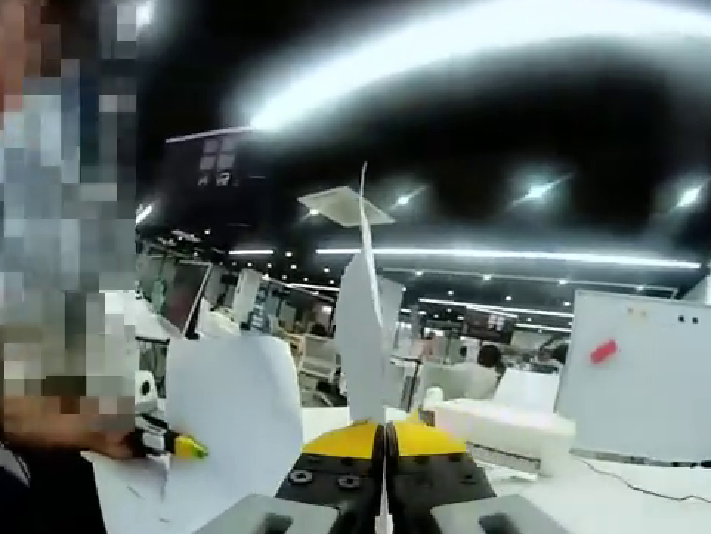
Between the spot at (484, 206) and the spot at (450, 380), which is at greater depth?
The spot at (484, 206).
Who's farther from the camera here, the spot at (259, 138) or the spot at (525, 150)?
The spot at (525, 150).
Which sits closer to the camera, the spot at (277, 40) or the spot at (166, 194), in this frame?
The spot at (166, 194).
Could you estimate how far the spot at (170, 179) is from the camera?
0.99 metres.
